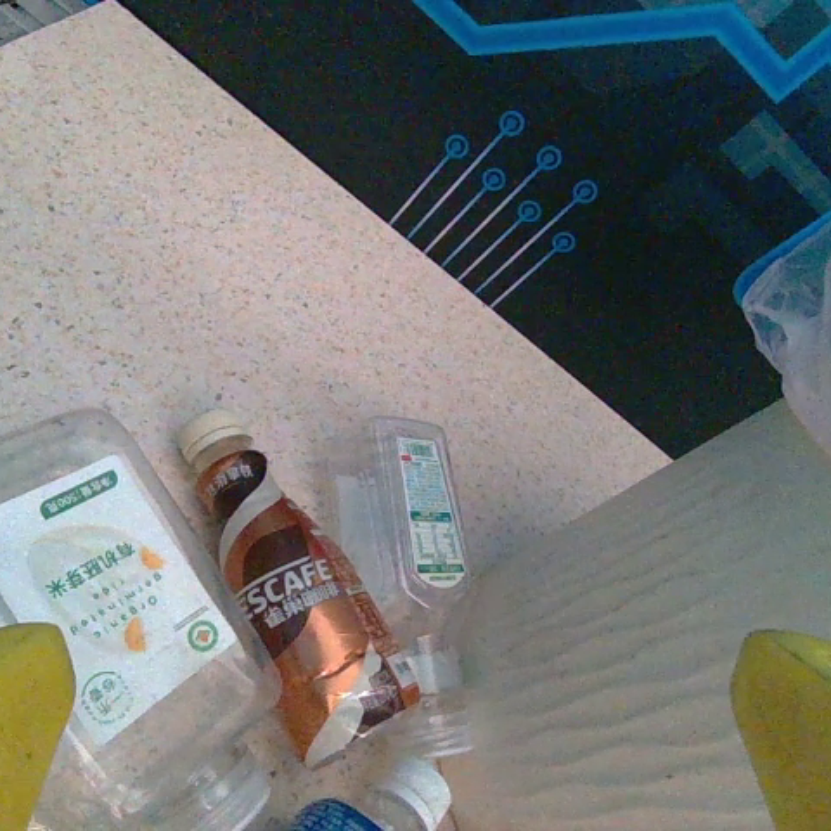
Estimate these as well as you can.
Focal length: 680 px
Query: Project the fingertip-to-coffee bottle at (296, 606) vector onto the approach axis: how long is it? Roughly is fine.
Result: 0.14 meters.
Query: Where is the coffee bottle at (296, 606) left-right relative to the gripper fingers, and how far? Roughly is fine.
Result: Left: 0.04 meters.
